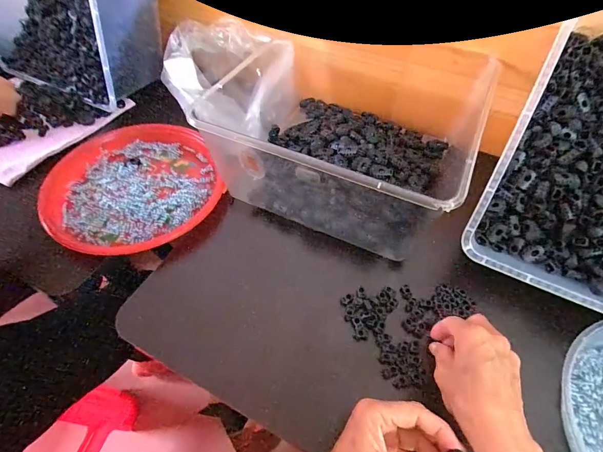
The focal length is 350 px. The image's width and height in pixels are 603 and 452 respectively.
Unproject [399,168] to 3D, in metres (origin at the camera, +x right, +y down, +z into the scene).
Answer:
(0.127, -0.075, 0.453)

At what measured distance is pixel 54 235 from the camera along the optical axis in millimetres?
435

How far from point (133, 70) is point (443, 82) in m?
0.52

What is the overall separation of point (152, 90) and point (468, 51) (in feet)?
1.76

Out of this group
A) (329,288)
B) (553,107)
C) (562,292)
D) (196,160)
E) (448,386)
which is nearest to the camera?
(448,386)

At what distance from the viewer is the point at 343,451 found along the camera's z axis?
271mm

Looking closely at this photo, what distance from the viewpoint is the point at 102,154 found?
1.769 ft

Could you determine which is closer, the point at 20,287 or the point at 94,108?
the point at 20,287

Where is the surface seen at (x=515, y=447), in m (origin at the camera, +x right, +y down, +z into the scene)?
(0.152, 0.158, 0.248)

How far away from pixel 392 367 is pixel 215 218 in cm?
28.2

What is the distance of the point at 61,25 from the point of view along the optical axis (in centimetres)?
63.6

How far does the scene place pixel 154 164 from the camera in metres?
0.54

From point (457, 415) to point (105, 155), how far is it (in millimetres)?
564

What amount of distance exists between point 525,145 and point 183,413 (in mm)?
1113

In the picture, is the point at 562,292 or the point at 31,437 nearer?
the point at 562,292

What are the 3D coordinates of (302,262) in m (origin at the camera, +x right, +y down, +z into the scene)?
(0.002, 0.051, 0.496)

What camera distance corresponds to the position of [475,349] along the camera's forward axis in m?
0.29

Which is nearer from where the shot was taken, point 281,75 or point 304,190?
point 304,190

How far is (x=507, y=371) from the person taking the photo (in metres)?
0.28

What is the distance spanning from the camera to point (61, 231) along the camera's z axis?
453mm

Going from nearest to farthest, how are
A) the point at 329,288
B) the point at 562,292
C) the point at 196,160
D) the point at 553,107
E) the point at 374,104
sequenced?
the point at 562,292 < the point at 553,107 < the point at 329,288 < the point at 196,160 < the point at 374,104

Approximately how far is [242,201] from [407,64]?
1.086 ft

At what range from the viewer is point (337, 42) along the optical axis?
0.55m
